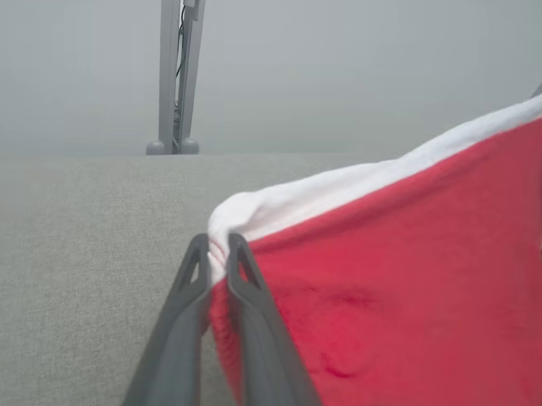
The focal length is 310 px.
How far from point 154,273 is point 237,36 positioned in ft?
1.687

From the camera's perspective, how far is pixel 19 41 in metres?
0.428

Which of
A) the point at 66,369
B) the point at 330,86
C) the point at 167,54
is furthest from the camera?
the point at 330,86

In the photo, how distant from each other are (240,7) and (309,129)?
0.318 metres

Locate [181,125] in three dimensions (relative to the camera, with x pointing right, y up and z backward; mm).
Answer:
(-193, 168, -647)

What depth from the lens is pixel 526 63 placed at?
2.923 feet

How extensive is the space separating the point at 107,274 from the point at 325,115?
669 millimetres

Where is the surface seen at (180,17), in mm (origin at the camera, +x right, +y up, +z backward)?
(-155, 318, -519)

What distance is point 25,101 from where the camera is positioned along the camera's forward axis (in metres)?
0.479

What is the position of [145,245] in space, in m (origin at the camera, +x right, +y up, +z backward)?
(-0.102, -0.034, -0.235)

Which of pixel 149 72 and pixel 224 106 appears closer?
pixel 149 72

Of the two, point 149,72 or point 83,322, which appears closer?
point 83,322

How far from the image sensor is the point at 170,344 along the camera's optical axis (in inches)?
2.38

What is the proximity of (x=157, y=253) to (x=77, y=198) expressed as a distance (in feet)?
0.350

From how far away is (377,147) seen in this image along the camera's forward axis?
906 mm

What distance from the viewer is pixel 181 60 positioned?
56.7 cm

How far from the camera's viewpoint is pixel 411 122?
885mm

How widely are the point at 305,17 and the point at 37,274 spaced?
622mm

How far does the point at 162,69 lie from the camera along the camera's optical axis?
55.3cm

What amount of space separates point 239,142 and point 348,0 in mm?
344

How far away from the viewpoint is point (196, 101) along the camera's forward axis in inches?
24.71

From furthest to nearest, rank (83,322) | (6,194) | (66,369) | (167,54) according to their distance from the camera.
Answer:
(167,54)
(6,194)
(83,322)
(66,369)

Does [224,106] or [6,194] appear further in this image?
[224,106]
